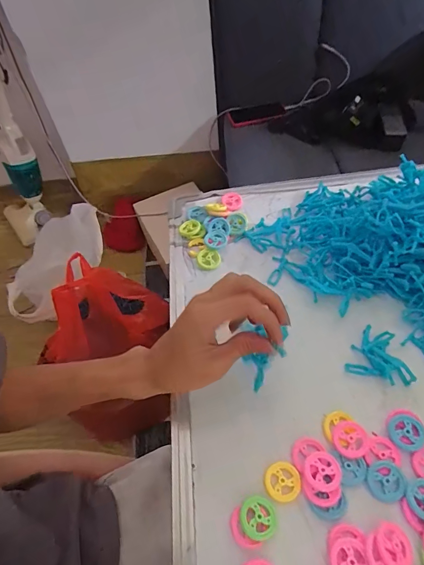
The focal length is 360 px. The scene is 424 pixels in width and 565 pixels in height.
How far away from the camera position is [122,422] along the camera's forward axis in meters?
0.79

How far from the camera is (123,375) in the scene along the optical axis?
0.31 m

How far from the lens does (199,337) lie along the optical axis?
11.17 inches

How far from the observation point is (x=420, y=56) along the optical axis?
0.94 meters

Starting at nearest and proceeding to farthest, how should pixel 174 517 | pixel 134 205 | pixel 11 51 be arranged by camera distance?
1. pixel 174 517
2. pixel 11 51
3. pixel 134 205

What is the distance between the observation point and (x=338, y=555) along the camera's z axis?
0.25m

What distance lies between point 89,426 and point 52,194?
107.8 cm

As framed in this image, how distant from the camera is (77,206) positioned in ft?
3.51

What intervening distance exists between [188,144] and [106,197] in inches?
14.13

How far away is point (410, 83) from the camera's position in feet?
3.29

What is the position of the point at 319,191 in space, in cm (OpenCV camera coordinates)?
(15.1, -12.8, 50.2)

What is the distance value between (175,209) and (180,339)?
10.84 inches

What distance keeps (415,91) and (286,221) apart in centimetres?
86.1

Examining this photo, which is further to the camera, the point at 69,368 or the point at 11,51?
the point at 11,51

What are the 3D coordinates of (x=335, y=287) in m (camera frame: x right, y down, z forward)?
(0.137, 0.005, 0.391)

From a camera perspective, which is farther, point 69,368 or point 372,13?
point 372,13

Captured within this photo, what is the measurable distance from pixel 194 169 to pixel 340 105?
50.7 centimetres

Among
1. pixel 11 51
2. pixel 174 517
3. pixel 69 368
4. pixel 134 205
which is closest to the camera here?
pixel 174 517

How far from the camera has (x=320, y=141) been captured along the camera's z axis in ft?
3.12

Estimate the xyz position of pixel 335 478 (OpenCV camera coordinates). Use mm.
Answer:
(99, 156, 280)

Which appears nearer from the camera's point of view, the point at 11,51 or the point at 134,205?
the point at 11,51

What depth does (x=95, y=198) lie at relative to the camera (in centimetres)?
130.8

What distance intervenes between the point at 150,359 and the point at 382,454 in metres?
0.21
